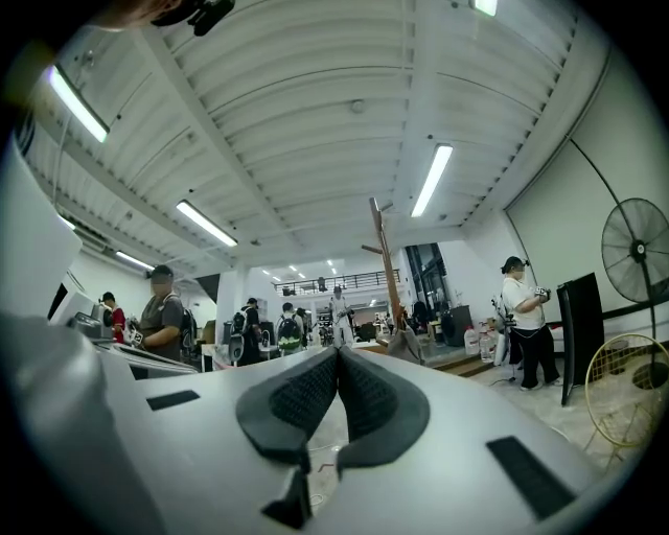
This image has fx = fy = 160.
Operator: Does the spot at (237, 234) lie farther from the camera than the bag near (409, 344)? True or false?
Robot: True.
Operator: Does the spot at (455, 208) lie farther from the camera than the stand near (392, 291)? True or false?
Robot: True.
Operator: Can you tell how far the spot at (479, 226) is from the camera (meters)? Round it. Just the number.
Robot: 2.81
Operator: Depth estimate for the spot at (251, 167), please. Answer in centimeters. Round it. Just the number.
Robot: 173
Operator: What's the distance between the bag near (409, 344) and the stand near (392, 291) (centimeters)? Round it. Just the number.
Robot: 22
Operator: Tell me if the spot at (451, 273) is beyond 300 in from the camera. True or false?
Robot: False.
